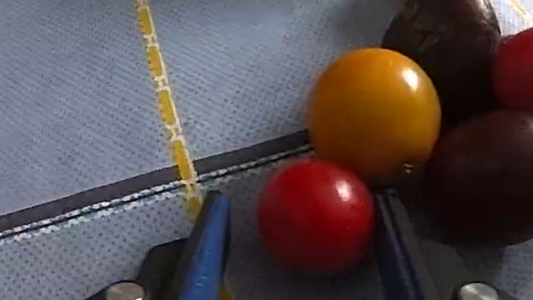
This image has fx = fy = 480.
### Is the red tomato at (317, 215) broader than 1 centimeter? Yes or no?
Yes

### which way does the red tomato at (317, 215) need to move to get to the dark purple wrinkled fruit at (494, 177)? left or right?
Right

